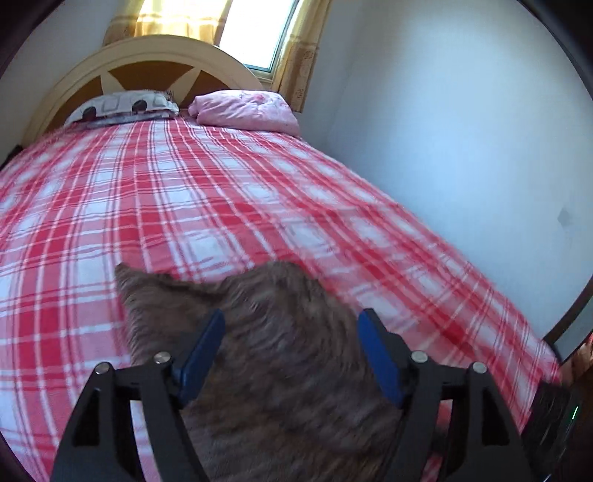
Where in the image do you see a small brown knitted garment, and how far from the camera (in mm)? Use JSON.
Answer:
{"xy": [274, 345], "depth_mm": 183}

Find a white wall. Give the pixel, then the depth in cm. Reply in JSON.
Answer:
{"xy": [444, 129], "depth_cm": 99.7}

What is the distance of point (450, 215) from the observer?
108.6cm

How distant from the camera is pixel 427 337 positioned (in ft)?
0.846

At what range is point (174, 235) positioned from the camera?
288 millimetres

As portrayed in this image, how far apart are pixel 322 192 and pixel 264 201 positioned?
18.6 cm

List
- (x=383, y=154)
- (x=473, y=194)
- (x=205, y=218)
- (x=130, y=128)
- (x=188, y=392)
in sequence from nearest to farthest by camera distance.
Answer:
(x=188, y=392)
(x=205, y=218)
(x=130, y=128)
(x=473, y=194)
(x=383, y=154)

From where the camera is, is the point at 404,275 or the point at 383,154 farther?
the point at 383,154

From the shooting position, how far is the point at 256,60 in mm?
1187

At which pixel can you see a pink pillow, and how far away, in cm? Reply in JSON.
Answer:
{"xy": [244, 111], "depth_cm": 94.9}

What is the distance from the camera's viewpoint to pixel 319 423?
0.138 m

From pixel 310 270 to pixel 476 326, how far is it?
338 millimetres

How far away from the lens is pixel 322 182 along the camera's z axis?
2.018ft

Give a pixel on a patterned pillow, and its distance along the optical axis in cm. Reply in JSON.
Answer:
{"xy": [122, 108], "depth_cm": 71.0}

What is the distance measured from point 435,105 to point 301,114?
1.039 m

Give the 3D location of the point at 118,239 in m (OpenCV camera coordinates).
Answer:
(-0.233, -0.018, 0.246)

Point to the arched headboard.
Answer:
(148, 62)

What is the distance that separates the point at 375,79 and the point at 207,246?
188.9 centimetres

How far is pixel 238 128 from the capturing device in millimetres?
944

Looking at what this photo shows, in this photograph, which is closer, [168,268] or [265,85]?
[168,268]

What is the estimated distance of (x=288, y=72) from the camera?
1.230m

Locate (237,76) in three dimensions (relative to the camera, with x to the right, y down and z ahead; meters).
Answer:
(-0.343, -1.143, 1.130)
